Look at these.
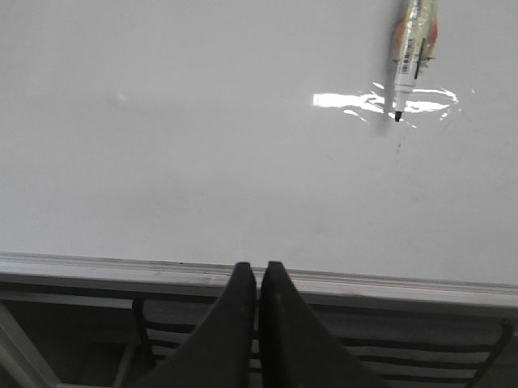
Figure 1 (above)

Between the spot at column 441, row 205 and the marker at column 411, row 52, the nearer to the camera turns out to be the marker at column 411, row 52.
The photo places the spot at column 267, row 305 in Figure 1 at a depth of nine centimetres.
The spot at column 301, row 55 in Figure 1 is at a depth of thirty centimetres.
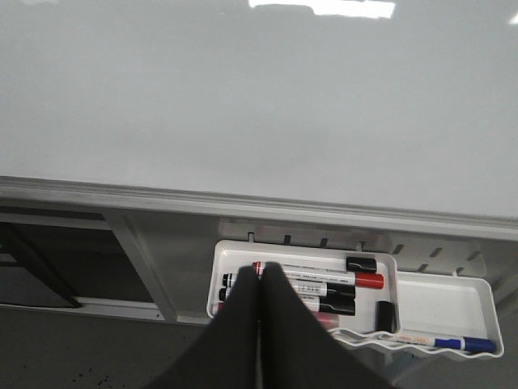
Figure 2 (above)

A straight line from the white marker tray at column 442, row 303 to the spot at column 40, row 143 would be forty-four centimetres long.
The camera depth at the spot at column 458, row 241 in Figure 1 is thirty-two centimetres.
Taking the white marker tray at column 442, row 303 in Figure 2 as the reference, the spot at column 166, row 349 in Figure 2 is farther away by fifty-seven centimetres.
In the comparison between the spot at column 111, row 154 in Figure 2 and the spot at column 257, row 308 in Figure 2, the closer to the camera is the spot at column 257, row 308 in Figure 2.
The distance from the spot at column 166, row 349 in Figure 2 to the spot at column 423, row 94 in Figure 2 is ninety-seven centimetres.
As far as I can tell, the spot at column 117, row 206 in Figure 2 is thirty-two centimetres from the camera.
